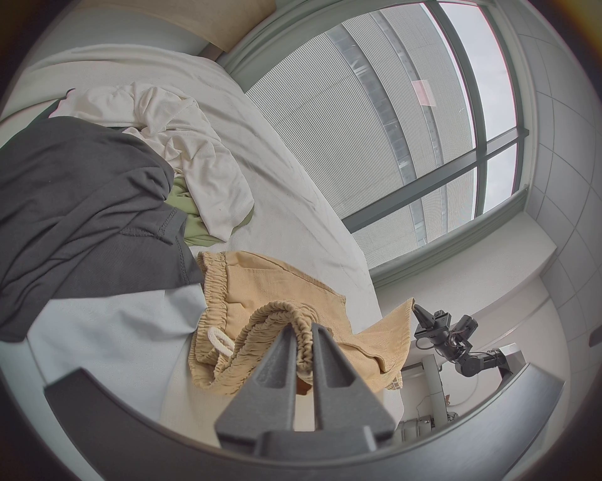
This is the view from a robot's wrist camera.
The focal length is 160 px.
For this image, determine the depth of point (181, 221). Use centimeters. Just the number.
16.3
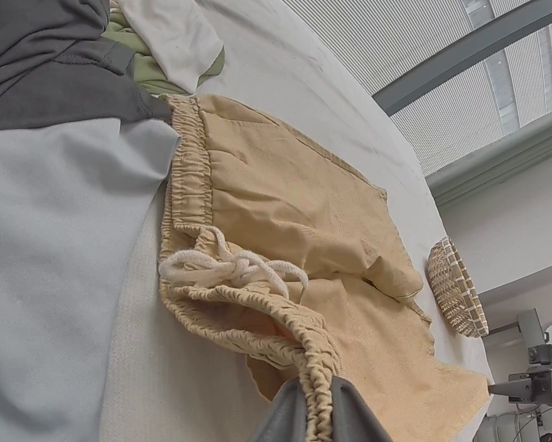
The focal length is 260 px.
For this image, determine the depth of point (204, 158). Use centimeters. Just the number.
20.0
